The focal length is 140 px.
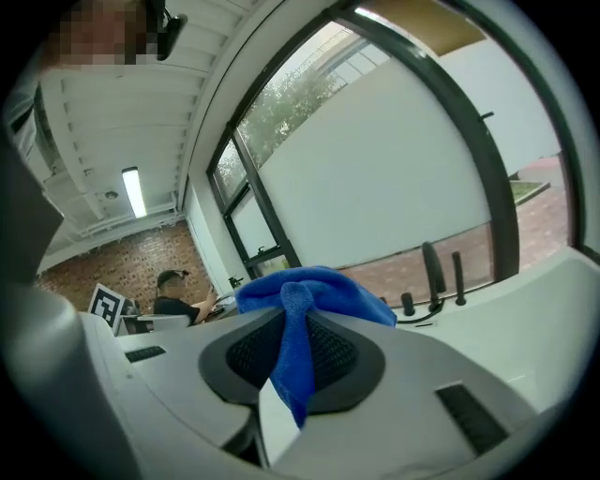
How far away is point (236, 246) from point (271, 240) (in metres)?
0.713

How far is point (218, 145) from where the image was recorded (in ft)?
5.053

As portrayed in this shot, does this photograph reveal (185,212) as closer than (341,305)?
No

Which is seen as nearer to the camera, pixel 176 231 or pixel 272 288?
pixel 272 288

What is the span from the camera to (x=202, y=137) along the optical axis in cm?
128.9

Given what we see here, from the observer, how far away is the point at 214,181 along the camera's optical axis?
1.849m

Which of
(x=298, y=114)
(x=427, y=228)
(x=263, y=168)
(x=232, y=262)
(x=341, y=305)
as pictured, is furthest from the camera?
(x=232, y=262)

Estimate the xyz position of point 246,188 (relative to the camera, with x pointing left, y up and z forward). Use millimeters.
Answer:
(573, 534, 1429)

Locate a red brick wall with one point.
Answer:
(113,263)

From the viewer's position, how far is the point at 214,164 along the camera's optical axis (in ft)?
5.726

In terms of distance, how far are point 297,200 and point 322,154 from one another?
0.406 metres

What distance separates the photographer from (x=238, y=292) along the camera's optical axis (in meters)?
0.116

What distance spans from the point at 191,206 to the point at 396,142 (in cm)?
277.8

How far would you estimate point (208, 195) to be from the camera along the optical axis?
1.853m

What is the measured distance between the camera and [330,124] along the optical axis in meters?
0.799

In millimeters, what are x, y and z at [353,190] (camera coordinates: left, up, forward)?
(-355, 310, 862)

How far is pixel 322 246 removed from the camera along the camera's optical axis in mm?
1135

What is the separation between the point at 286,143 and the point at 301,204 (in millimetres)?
530
